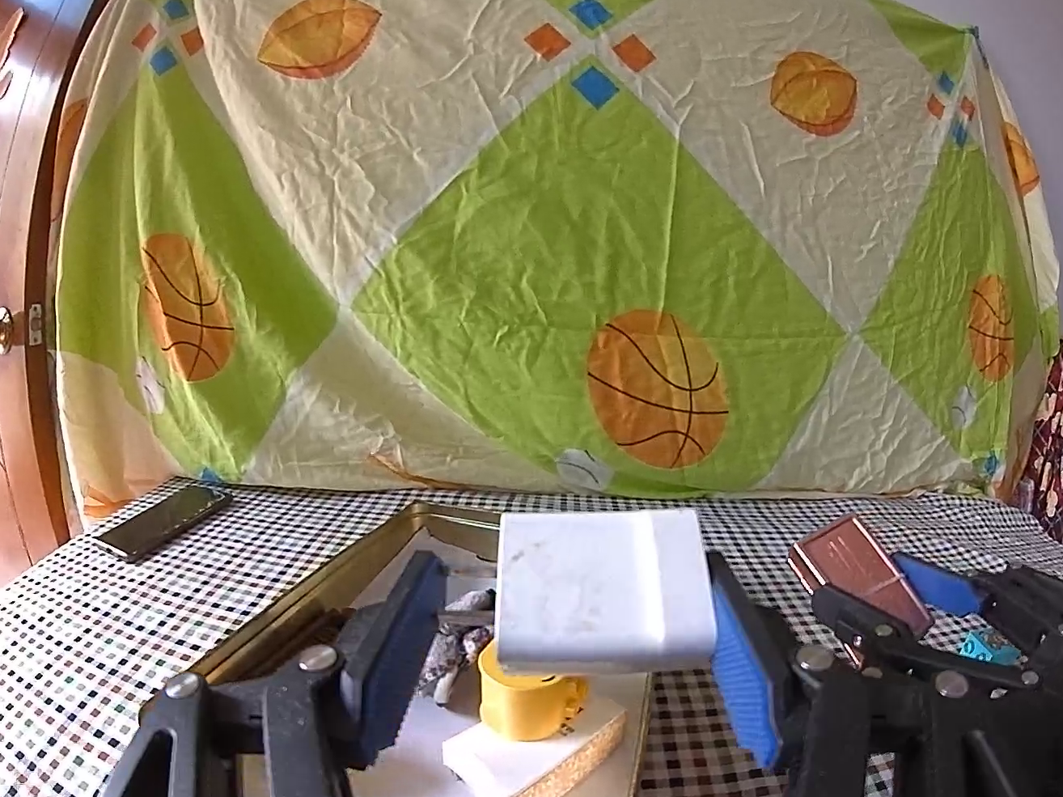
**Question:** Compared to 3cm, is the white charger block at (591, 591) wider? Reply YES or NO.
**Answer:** YES

